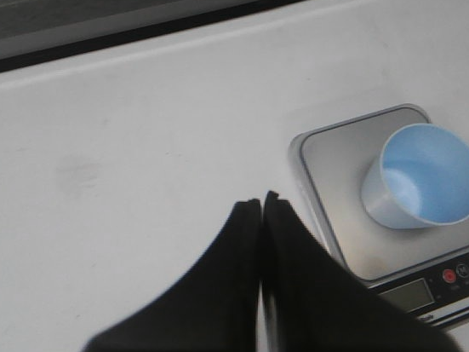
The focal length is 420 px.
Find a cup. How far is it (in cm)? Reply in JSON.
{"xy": [424, 182], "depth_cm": 36.3}
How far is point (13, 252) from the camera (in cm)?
37.1
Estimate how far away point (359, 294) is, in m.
0.071
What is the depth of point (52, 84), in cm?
43.4
